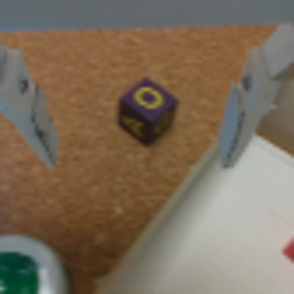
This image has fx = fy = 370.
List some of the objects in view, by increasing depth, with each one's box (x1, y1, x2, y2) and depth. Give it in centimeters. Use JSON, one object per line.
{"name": "white and green container", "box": [0, 234, 70, 294], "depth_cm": 21.1}
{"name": "purple letter cube", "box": [119, 77, 178, 144], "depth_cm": 28.8}

